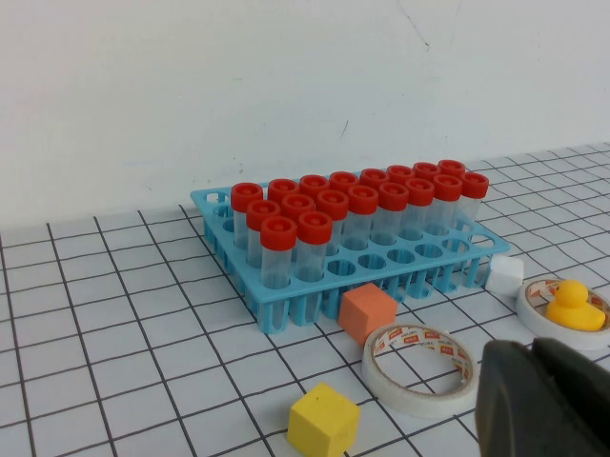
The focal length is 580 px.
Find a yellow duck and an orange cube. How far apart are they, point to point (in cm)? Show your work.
Yellow duck: at (570, 311), depth ≈ 53.1 cm
Orange cube: at (367, 308), depth ≈ 49.2 cm
Gap in the image plane ≈ 18.8 cm
Depth gap = 53.1 - 49.2 = 3.9 cm
Total distance = √(gap in the image plane² + depth gap²) = √(18.8² + 3.9²) = 19.2 cm
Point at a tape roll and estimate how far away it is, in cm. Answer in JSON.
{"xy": [401, 399], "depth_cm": 43.6}
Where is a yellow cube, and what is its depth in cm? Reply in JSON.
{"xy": [322, 423], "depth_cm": 38.1}
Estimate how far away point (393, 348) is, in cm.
50.1
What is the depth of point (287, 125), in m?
0.71
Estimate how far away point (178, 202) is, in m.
0.69
